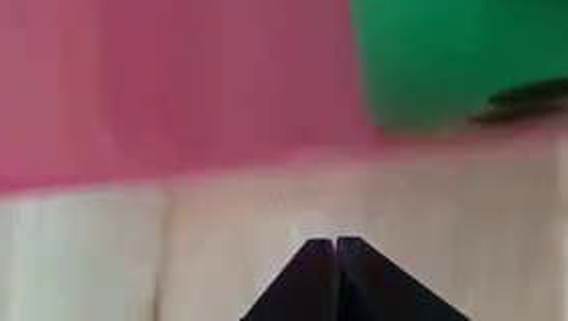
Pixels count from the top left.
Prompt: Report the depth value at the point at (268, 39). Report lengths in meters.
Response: The point at (268, 39) appears at a camera distance of 0.162 meters.

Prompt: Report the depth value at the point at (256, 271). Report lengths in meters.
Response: The point at (256, 271) appears at a camera distance of 0.159 meters.

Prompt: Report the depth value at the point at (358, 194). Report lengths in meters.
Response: The point at (358, 194) appears at a camera distance of 0.157 meters.

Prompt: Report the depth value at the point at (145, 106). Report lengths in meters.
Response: The point at (145, 106) appears at a camera distance of 0.164 meters.

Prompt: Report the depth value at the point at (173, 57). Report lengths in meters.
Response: The point at (173, 57) appears at a camera distance of 0.165 meters.

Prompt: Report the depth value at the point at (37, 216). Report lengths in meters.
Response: The point at (37, 216) appears at a camera distance of 0.168 meters.

